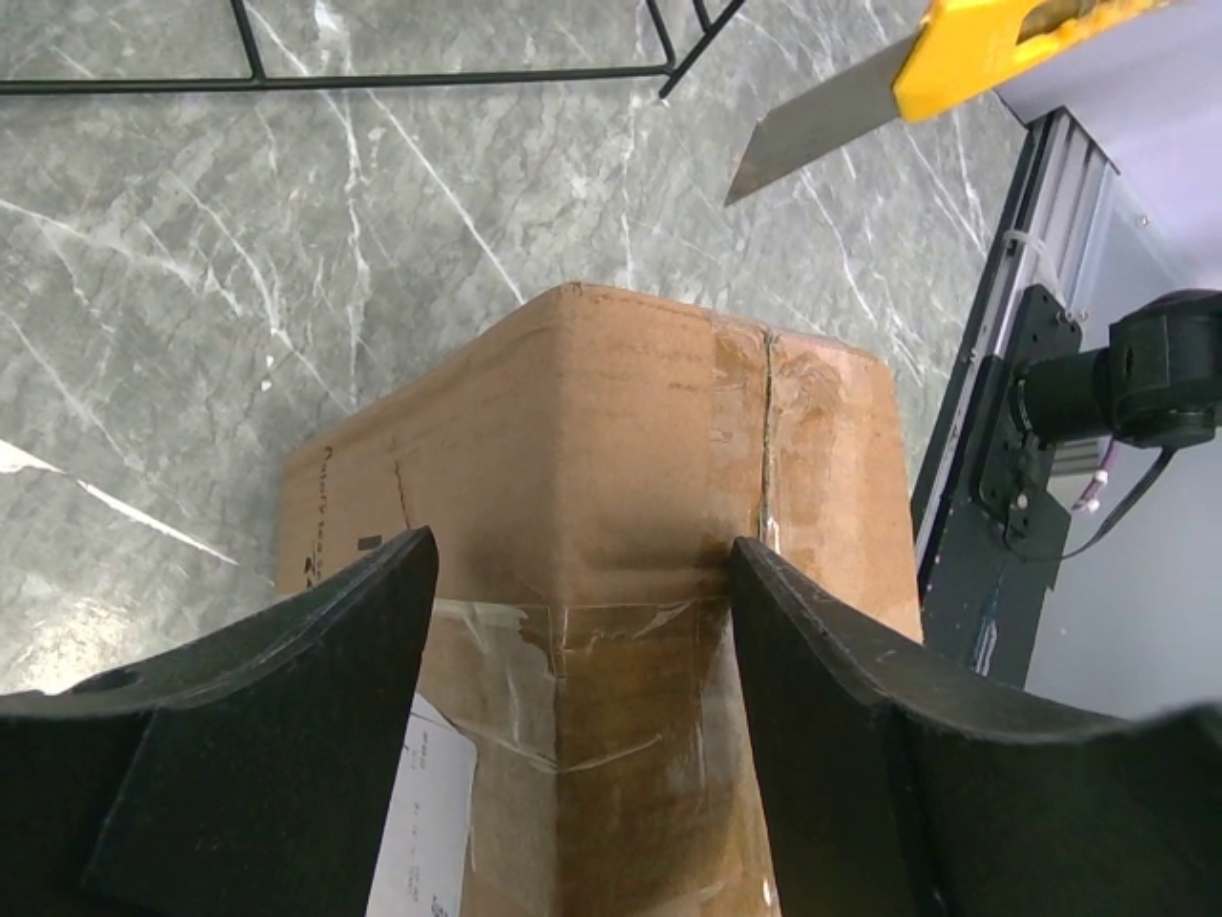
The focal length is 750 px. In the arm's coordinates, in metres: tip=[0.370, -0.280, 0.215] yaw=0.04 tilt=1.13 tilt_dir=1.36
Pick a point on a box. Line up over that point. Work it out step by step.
Box: pixel (587, 457)
Going straight down, the gripper lands at: (578, 552)
Gap right in the image ≈ -0.009 m
Gap up in the image ≈ 0.014 m
Image right, in the arm's axes = (cos(yaw), sin(yaw)) = (cos(0.04), sin(0.04)) = (0.999, 0.040)
Image up, in the arm's axes = (-sin(yaw), cos(yaw)) = (-0.040, 0.999)
Move = gap right * image right + gap up * image up = -0.009 * (0.999, 0.040) + 0.014 * (-0.040, 0.999) = (-0.010, 0.014) m
Target = tip + move = (0.370, -0.280) + (-0.010, 0.014) = (0.360, -0.266) m
Distance to move = sqrt((-0.010)^2 + 0.014^2) = 0.017 m
Lined up already (within 0.02 m)? 0.017 < 0.02, so yes
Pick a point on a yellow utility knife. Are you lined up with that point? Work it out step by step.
Yellow utility knife: pixel (969, 46)
Going straight down, the gripper lands at: (578, 552)
Gap right in the image ≈ 0.025 m
Gap up in the image ≈ 0.070 m
Image right, in the arm's axes = (cos(yaw), sin(yaw)) = (cos(0.04), sin(0.04)) = (0.999, 0.040)
Image up, in the arm's axes = (-sin(yaw), cos(yaw)) = (-0.040, 0.999)
Move = gap right * image right + gap up * image up = 0.025 * (0.999, 0.040) + 0.070 * (-0.040, 0.999) = (0.022, 0.071) m
Target = tip + move = (0.370, -0.280) + (0.022, 0.071) = (0.392, -0.209) m
Distance to move = sqrt(0.022^2 + 0.071^2) = 0.074 m
Lined up (within 0.02 m)? 0.074 >= 0.02, so no
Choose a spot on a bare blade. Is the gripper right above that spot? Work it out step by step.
Bare blade: pixel (846, 106)
Going straight down, the gripper lands at: (578, 552)
Gap right in the image ≈ 0.015 m
Gap up in the image ≈ 0.066 m
Image right, in the arm's axes = (cos(yaw), sin(yaw)) = (cos(0.04), sin(0.04)) = (0.999, 0.040)
Image up, in the arm's axes = (-sin(yaw), cos(yaw)) = (-0.040, 0.999)
Move = gap right * image right + gap up * image up = 0.015 * (0.999, 0.040) + 0.066 * (-0.040, 0.999) = (0.012, 0.067) m
Target = tip + move = (0.370, -0.280) + (0.012, 0.067) = (0.382, -0.213) m
Distance to move = sqrt(0.012^2 + 0.067^2) = 0.068 m
Lined up (within 0.02 m)? 0.068 >= 0.02, so no
